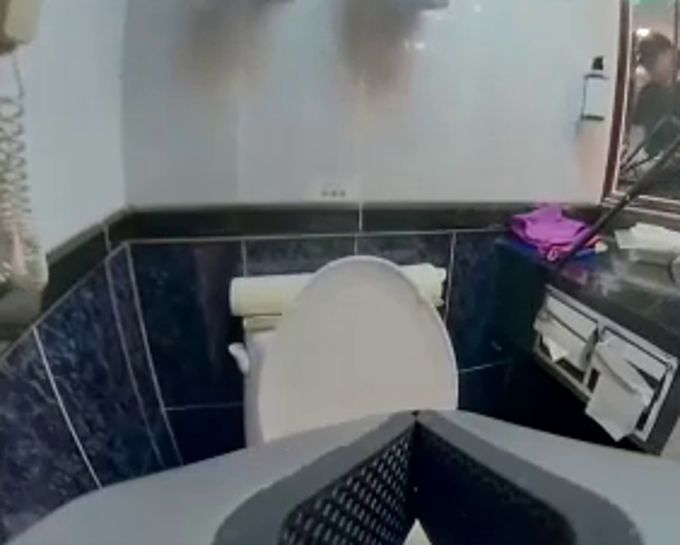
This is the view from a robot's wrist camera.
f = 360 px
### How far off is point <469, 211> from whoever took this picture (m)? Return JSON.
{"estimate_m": 0.792}

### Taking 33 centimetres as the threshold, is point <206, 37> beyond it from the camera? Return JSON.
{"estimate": true}

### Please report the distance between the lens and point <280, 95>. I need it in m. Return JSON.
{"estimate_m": 0.642}

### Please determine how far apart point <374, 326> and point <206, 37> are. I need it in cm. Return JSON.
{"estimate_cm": 60.2}

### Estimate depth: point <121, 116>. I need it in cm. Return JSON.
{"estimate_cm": 60.9}

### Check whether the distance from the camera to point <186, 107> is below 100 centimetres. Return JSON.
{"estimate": true}

